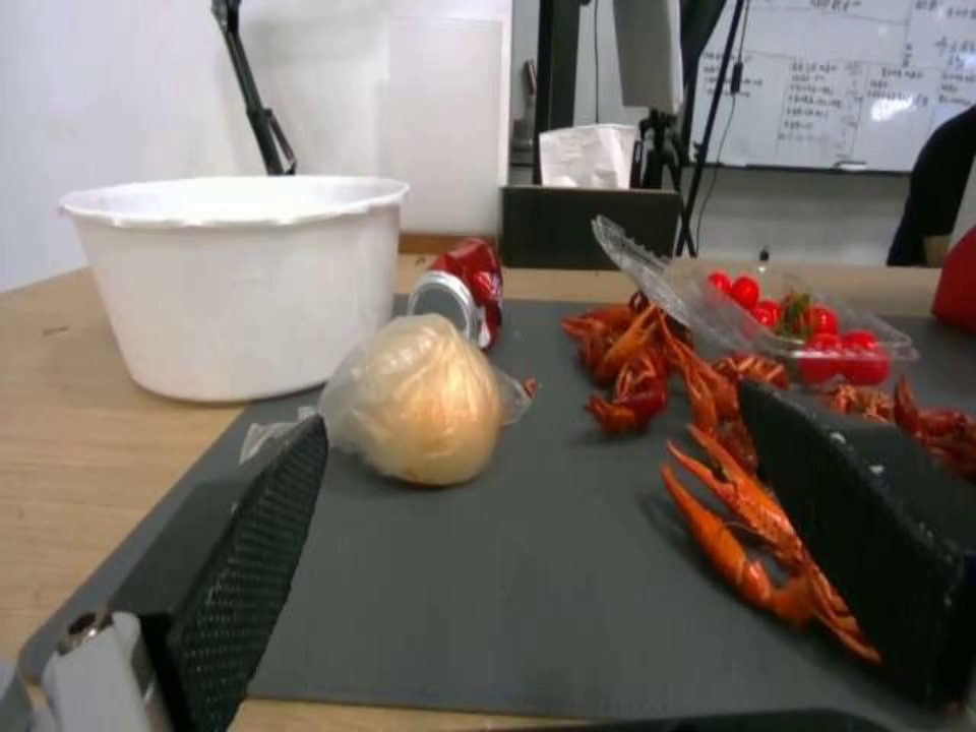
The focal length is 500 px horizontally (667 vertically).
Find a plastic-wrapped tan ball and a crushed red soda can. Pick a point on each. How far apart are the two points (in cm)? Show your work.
Plastic-wrapped tan ball: pixel (412, 403), depth ≈ 22.1 cm
Crushed red soda can: pixel (459, 288), depth ≈ 32.8 cm
Gap across the image ≈ 5.4 cm
Depth gap = 32.8 − 22.1 = 10.7 cm
Straight-line distance = √(gap across the image² + depth gap²) = √(5.4² + 10.7²) = 12.0 cm
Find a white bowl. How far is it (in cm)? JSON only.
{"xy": [242, 286], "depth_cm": 27.7}
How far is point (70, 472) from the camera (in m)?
0.247
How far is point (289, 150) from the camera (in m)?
0.576
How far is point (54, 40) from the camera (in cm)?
68.8
